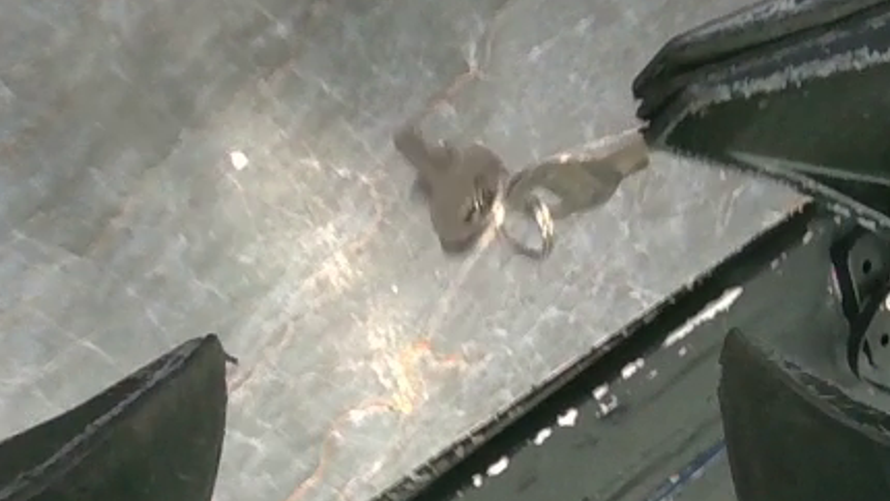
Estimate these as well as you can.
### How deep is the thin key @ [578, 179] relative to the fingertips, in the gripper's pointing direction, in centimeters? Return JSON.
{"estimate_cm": 14.7}

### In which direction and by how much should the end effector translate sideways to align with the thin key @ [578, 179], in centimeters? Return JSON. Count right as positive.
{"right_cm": 3.6}

